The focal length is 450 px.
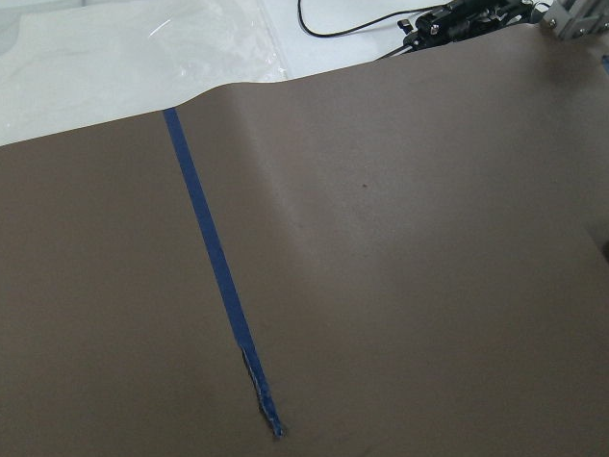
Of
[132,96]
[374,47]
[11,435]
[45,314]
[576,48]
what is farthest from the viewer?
[374,47]

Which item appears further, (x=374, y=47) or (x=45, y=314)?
(x=374, y=47)

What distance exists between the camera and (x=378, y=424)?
266mm

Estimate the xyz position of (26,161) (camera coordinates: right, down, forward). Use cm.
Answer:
(-20.4, -4.9, 32.7)

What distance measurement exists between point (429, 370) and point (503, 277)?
0.089 meters

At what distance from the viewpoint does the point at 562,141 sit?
1.234 feet

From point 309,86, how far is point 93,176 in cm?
18.6

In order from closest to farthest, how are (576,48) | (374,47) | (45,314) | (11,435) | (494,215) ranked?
(11,435)
(45,314)
(494,215)
(576,48)
(374,47)

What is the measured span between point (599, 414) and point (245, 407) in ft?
0.724

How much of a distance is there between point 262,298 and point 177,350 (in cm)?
6.1

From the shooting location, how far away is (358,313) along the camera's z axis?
296 millimetres

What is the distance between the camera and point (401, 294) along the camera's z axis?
0.304 meters

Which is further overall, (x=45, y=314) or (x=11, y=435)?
(x=45, y=314)

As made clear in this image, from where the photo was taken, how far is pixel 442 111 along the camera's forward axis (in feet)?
1.249

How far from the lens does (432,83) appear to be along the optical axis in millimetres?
394

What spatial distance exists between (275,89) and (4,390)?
0.933 feet

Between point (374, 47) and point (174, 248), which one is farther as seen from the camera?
point (374, 47)

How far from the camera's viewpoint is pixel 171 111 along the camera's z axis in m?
0.358

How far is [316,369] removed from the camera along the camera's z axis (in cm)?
27.8

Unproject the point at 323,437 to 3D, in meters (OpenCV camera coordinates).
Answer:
(0.011, 0.122, 0.261)

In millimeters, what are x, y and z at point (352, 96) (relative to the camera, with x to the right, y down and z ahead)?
(41, -112, 380)

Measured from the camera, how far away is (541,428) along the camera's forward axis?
0.272 metres

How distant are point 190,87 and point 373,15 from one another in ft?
0.872
